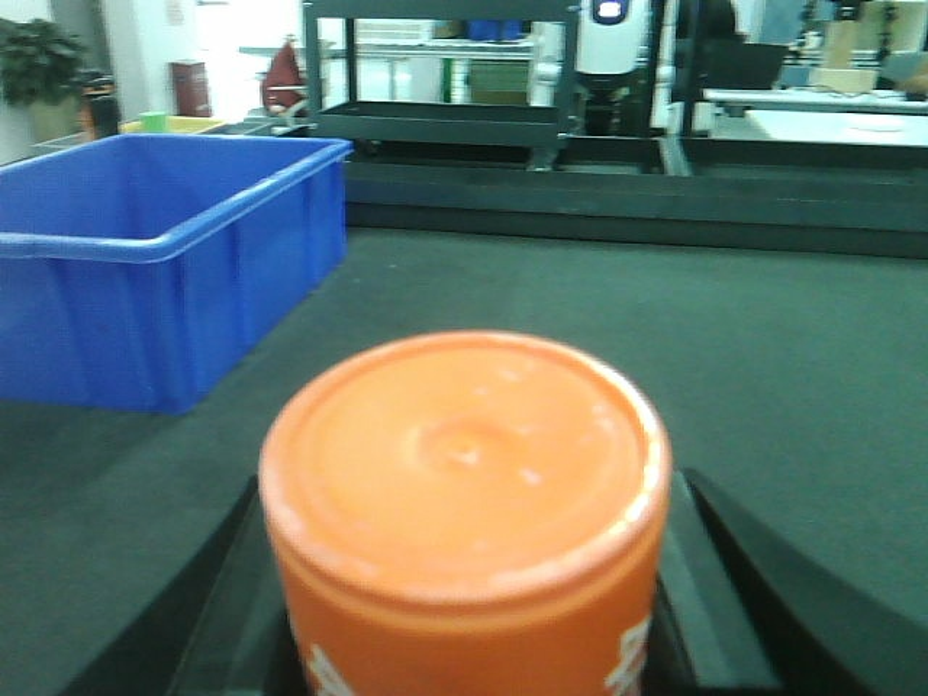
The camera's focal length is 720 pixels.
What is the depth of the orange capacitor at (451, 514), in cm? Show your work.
Real span: about 4.6 cm
Opposite edges: (266, 514), (667, 514)
Span in the image = 667 - 266 = 401 px
Distance = focal length * real span / span in the image = 720 * 4.6 / 401 = 8.3 cm
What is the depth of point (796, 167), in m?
1.890
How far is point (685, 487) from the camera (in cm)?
10.5
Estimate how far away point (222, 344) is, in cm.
71.2
